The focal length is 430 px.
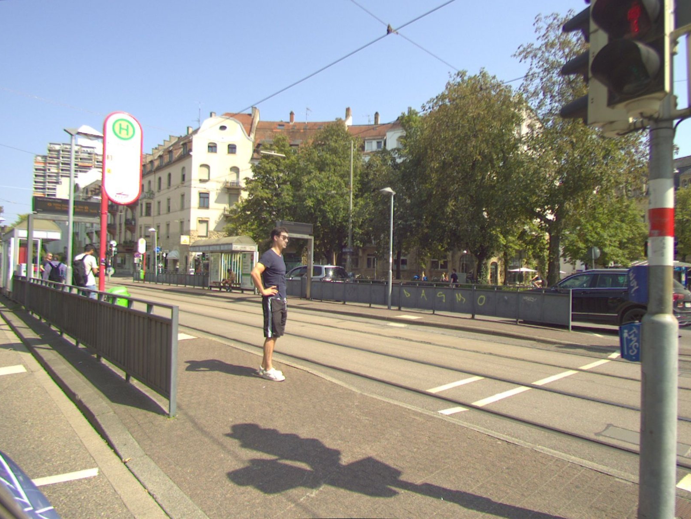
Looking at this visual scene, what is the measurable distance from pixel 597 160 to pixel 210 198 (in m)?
47.3

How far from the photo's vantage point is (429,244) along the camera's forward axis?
2565 centimetres

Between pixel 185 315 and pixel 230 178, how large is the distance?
41.5 meters

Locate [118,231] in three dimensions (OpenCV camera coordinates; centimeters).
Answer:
(-4072, -485, 7774)

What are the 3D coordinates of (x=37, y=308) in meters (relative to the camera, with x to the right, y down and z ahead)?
(-7.53, 1.17, 10.62)

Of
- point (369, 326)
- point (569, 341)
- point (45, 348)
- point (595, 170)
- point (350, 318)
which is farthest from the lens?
point (595, 170)

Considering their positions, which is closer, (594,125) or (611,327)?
(594,125)

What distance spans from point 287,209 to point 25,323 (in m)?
22.8

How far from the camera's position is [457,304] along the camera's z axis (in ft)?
42.7

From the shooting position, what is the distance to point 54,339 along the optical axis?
9142 mm

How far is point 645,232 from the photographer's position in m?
50.7

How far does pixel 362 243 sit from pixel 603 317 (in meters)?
23.1

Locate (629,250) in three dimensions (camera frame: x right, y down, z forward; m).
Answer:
(32.31, -1.00, 48.58)

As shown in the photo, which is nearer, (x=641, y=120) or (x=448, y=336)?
(x=641, y=120)

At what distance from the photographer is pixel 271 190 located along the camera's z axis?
3996cm

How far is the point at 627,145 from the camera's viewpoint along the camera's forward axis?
2.41 metres

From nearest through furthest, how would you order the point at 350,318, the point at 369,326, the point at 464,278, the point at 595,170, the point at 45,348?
the point at 45,348 → the point at 369,326 → the point at 350,318 → the point at 595,170 → the point at 464,278

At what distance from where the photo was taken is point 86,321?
6.48 metres

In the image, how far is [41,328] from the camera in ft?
32.3

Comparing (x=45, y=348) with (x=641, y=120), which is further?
(x=45, y=348)

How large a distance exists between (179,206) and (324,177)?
2995 centimetres

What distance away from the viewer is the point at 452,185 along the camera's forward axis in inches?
974

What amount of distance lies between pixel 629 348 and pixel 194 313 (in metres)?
14.6
